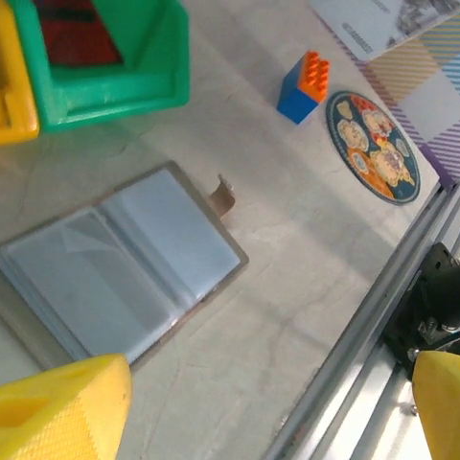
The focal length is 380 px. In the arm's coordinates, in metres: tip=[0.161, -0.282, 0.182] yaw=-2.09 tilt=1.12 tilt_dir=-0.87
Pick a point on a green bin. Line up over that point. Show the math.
Green bin: at (147, 29)
Going straight down, the gripper lands at: (98, 423)
Error right in the image ≈ -0.038 m, ignoring height (the point only appears right of the landing spot because of the viewpoint)
Error up in the image ≈ 0.273 m
Image right, in the arm's axes = (cos(yaw), sin(yaw)) = (cos(-2.09), sin(-2.09)) = (-0.496, -0.868)
Image up, in the arm's axes = (-sin(yaw), cos(yaw)) = (0.868, -0.496)
Move = error right · image right + error up · image up = -0.038 · (-0.496, -0.868) + 0.273 · (0.868, -0.496) = (0.256, -0.102) m
Goal = tip + move = (0.161, -0.282) + (0.256, -0.102) = (0.417, -0.384) m
Distance to move = √(0.256² + (-0.102)²) = 0.276 m
Lined up already (within 0.02 m)? 0.276 ≥ 0.02, so no
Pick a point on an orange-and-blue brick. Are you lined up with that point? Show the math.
Orange-and-blue brick: at (305, 83)
Going straight down, the gripper lands at: (98, 423)
Error right in the image ≈ 0.121 m
Error up in the image ≈ 0.320 m
Image right, in the arm's axes = (cos(yaw), sin(yaw)) = (cos(-2.09), sin(-2.09)) = (-0.496, -0.868)
Image up, in the arm's axes = (-sin(yaw), cos(yaw)) = (0.868, -0.496)
Move = error right · image right + error up · image up = 0.121 · (-0.496, -0.868) + 0.320 · (0.868, -0.496) = (0.218, -0.264) m
Goal = tip + move = (0.161, -0.282) + (0.218, -0.264) = (0.379, -0.546) m
Distance to move = √(0.218² + (-0.264)²) = 0.342 m
Lined up (within 0.02 m)? 0.342 ≥ 0.02, so no
